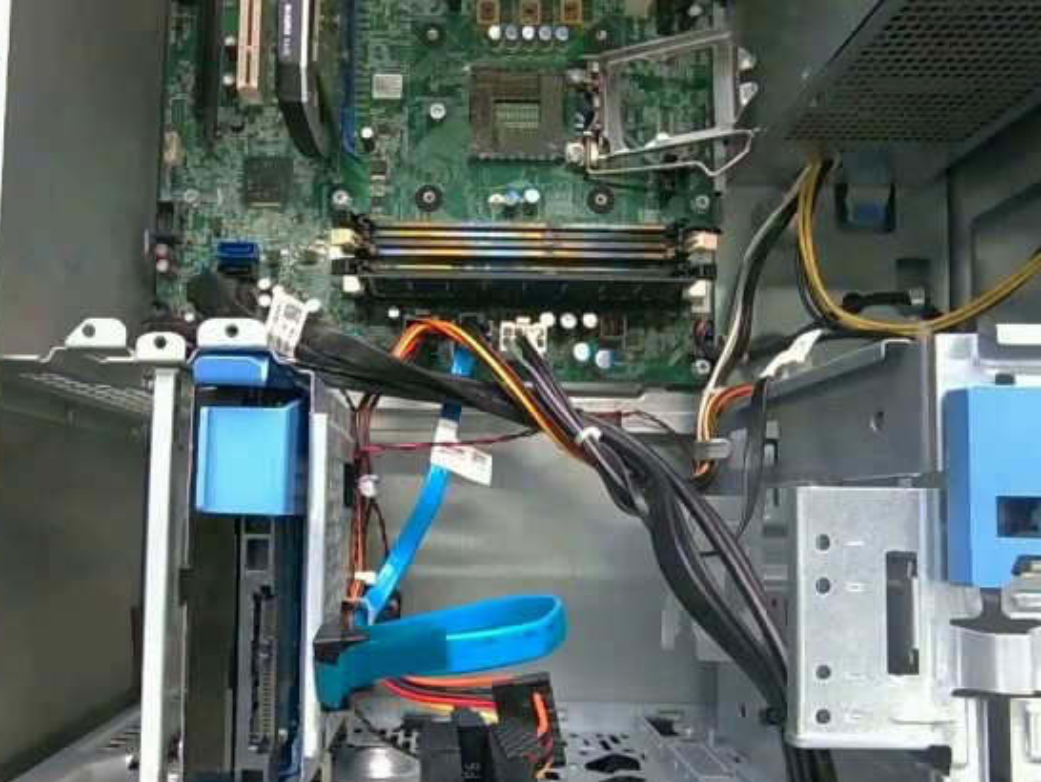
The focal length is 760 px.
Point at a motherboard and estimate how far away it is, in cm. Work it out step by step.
Position in the image: (374, 157)
Edges: (161, 193), (715, 193)
Span in pixels = 715 − 161 = 554 px
Physical span ≈ 24.3 cm
Depth = focal length × physical span / span in pixels = 760 × 24.3 / 554 = 33.3 cm
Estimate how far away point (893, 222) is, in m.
0.335
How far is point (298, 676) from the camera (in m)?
0.194
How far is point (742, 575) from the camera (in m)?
0.225
